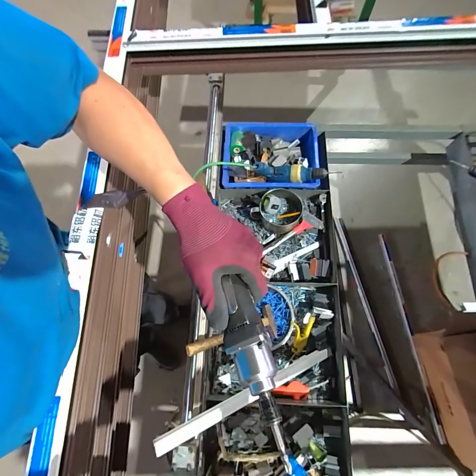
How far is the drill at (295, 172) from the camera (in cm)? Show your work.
Opposite edges: (252, 170), (329, 173)
True size ≈ 25.7 cm
Size in pixels = sqrt((329 - 252)^2 + (173 - 170)^2) = 77 px
Focal length ≈ 270 px
Distance = focal length * true size / size in pixels = 270 * 25.7 / 77 = 90.1 cm
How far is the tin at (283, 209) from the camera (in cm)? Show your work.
Opposite edges: (279, 188), (279, 235)
True size ≈ 16.7 cm
Size in pixels = 235 - 188 = 47 px
Distance = focal length * true size / size in pixels = 270 * 16.7 / 47 = 95.9 cm
